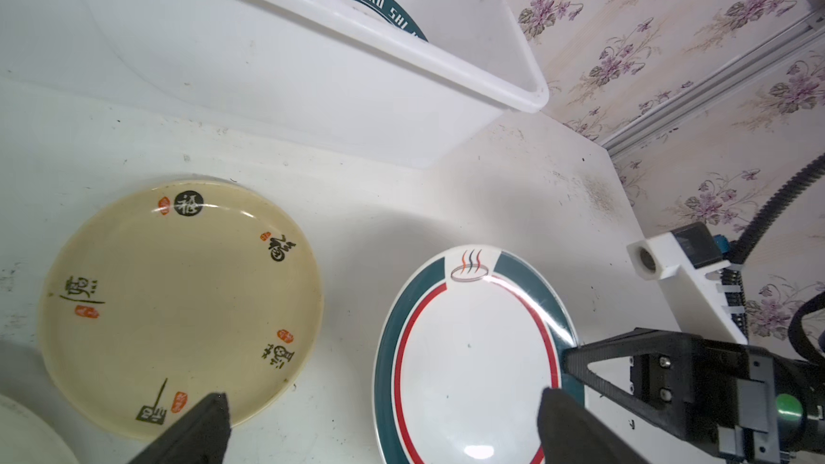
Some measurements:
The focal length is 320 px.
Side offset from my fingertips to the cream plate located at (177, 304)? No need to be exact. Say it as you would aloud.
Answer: Left by thirteen centimetres.
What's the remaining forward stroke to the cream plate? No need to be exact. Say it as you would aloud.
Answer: Ten centimetres.
